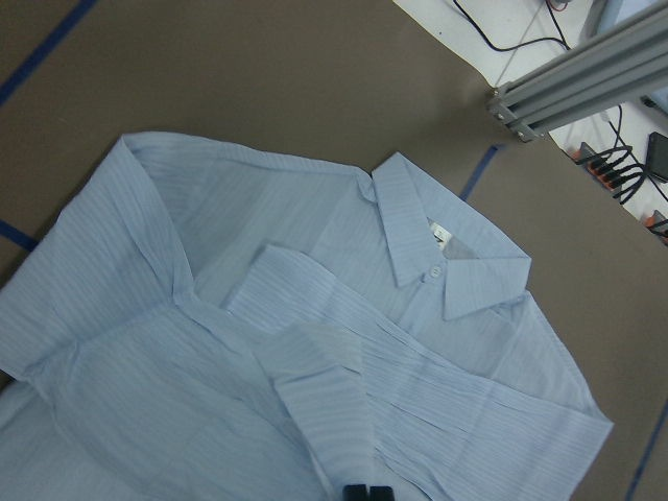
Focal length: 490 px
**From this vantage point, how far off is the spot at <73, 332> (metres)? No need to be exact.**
0.37m

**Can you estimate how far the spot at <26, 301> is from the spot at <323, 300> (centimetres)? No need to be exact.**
24cm

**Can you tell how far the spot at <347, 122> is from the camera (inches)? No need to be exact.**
19in

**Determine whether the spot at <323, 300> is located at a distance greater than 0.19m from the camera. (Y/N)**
Y

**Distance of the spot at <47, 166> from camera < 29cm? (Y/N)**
N

